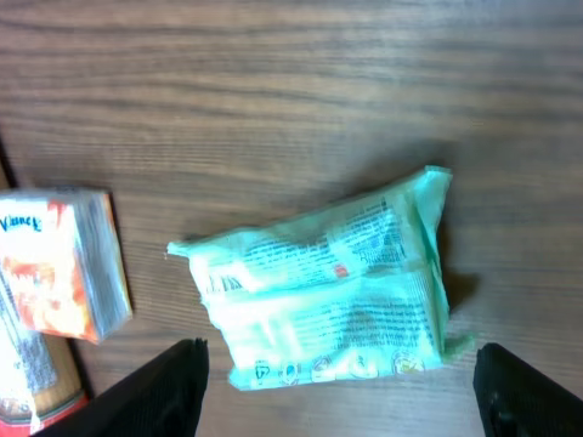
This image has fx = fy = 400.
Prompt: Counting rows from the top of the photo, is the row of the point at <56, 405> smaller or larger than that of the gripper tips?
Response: larger

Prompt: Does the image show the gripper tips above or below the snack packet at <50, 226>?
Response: below

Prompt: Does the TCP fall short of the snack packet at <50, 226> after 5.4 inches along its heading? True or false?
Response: false

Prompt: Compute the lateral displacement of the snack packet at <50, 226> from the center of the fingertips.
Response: left 5.3 inches

